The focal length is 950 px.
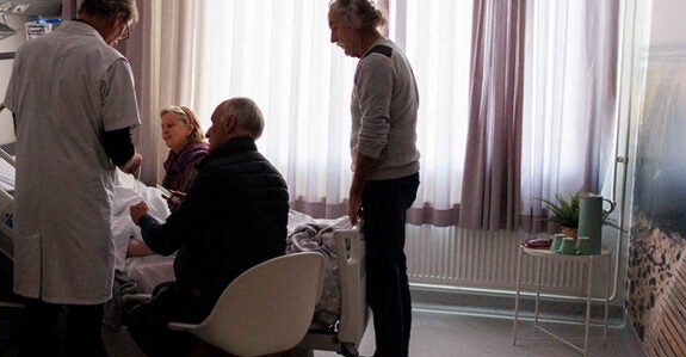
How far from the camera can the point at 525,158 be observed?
472 centimetres

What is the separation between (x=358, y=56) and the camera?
11.9 feet

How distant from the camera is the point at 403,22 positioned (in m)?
4.72

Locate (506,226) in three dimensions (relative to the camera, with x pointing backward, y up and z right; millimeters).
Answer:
(-4760, -236, 795)

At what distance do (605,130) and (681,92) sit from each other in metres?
1.36

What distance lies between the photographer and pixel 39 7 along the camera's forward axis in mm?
4715

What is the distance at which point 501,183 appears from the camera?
473 cm

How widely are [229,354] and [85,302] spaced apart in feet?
1.74

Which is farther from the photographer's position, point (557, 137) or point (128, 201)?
point (557, 137)

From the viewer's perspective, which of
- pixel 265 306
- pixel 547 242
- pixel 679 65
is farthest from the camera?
pixel 547 242

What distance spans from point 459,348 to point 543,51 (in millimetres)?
1470

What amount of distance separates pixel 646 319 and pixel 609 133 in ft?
3.69

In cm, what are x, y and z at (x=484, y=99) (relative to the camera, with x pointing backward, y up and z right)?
(-467, 38, 68)

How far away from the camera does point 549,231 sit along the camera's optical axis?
4771 mm

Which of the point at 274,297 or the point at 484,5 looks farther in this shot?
the point at 484,5

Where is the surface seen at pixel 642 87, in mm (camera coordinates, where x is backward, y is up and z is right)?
(-4281, 390, 1286)

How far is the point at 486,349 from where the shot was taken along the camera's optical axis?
4.31 meters

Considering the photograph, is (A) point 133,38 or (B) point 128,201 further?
(A) point 133,38

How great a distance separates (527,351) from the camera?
4.30 m

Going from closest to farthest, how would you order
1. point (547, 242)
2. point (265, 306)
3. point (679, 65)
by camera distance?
point (265, 306) < point (679, 65) < point (547, 242)

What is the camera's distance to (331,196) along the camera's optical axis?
4858 mm

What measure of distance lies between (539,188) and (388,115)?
1.52 meters

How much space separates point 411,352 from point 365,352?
198 mm
